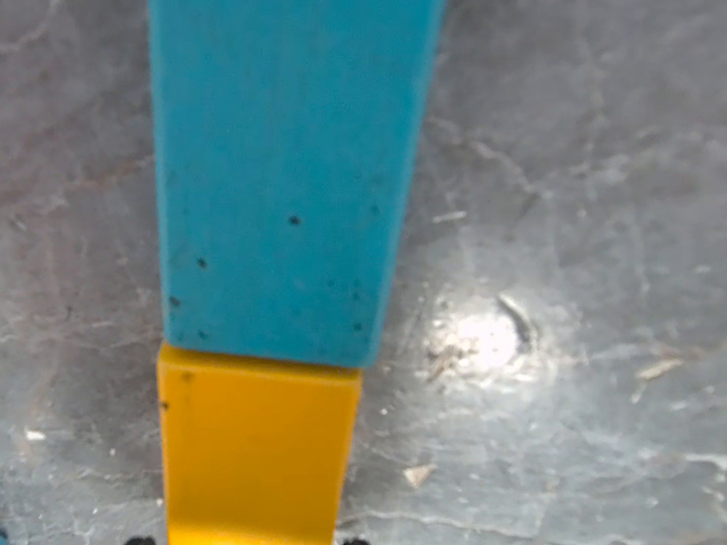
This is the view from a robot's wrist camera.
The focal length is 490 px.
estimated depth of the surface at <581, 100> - 7.0 cm
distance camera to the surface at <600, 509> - 10.2 cm
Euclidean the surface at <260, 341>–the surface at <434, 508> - 5.6 cm
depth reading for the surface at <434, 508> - 10.0 cm
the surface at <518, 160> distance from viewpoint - 7.2 cm
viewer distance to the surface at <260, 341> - 6.4 cm
